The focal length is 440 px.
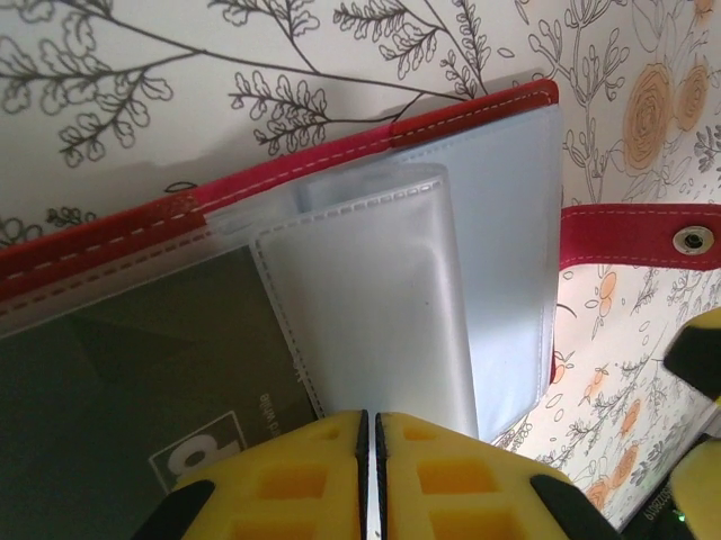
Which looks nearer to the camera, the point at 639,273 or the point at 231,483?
the point at 231,483

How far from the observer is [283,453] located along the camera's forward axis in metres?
0.07

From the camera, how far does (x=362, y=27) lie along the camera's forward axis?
83 mm

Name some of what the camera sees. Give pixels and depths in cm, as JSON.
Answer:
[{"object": "dark card", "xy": [135, 371], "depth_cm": 6.5}]

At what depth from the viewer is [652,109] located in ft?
0.54

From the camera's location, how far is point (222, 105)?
0.235 ft

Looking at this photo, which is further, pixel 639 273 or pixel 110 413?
pixel 639 273

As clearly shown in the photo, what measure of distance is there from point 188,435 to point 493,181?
80 mm

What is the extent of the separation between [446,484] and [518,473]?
12mm

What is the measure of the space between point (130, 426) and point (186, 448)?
10 mm

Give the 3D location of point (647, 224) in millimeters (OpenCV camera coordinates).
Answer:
(86, -14, 132)

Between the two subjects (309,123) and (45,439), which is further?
(309,123)

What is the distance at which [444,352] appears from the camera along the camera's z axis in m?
0.09

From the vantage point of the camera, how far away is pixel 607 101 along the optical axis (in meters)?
0.14

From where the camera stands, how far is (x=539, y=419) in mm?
171

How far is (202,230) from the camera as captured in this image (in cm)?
6.8

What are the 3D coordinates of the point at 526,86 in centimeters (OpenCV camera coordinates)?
(4.2, -4.8, 11.2)

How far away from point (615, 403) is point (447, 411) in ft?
0.54
